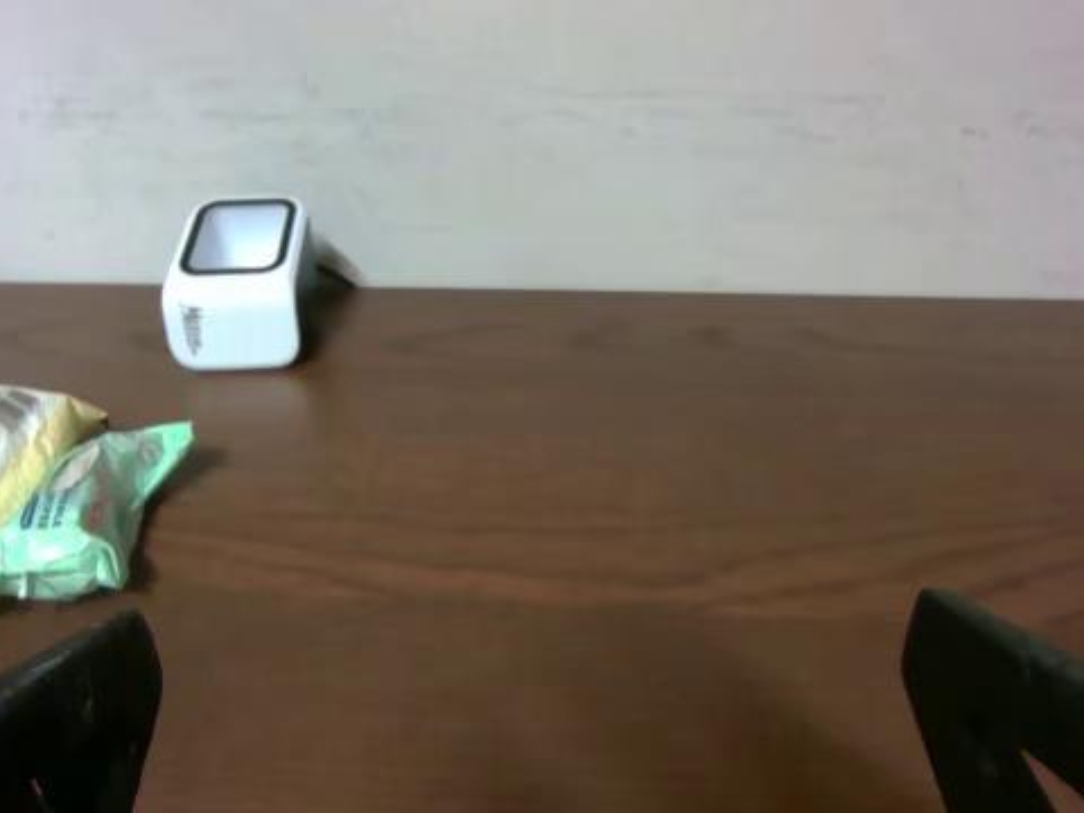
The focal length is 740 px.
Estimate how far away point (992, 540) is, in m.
0.345
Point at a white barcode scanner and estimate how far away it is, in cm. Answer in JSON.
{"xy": [240, 281], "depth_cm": 47.0}
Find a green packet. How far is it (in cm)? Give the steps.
Position in the image: (55, 554)
Edges: (18, 597), (189, 422)
Size in pixels = √((189 - 18)² + (597 - 422)²) = 245 px
Real size ≈ 11.0 cm
Depth = focal length · real size / size in pixels = 740 · 11.0 / 245 = 33.2 cm
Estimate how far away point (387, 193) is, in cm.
57.5
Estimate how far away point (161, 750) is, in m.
0.262
